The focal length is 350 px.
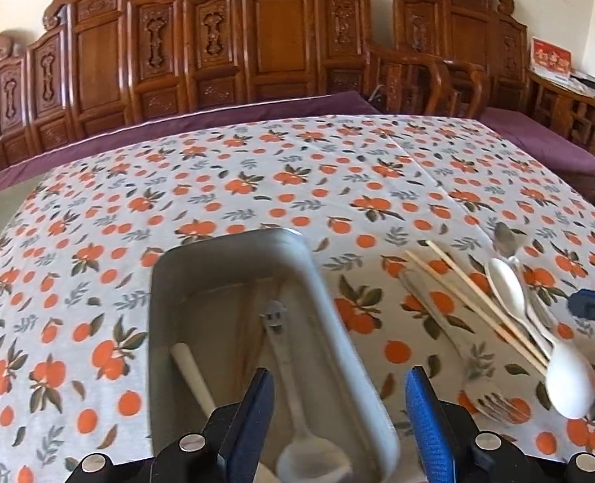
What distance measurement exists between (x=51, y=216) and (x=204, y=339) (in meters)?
0.391

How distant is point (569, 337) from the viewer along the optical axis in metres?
0.238

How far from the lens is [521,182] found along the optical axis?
47.7cm

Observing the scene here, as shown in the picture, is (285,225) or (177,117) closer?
(285,225)

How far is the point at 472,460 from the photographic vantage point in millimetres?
61

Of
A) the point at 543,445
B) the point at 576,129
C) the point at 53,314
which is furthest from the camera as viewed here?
the point at 576,129

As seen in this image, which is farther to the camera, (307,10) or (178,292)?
(307,10)

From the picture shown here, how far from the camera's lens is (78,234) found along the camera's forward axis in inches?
15.69

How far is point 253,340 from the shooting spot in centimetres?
25.9

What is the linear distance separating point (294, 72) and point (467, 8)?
835 millimetres

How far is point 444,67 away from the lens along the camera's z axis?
747mm

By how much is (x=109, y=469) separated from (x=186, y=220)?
0.357 m

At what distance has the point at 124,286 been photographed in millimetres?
316

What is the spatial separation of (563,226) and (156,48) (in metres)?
1.357

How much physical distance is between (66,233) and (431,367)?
1.533ft

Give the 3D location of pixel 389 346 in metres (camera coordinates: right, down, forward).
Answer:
(0.070, 0.080, 0.249)

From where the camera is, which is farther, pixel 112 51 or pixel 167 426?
pixel 112 51

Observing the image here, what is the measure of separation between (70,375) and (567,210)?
2.159 ft

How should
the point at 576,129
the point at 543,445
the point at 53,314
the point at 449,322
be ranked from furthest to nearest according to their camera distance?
the point at 576,129 > the point at 53,314 > the point at 449,322 > the point at 543,445

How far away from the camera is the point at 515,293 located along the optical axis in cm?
27.4

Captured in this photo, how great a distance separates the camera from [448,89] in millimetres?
754

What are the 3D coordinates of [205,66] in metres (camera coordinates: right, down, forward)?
(-0.357, -0.662, 1.155)

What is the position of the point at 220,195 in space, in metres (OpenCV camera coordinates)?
(-0.099, -0.060, 0.440)
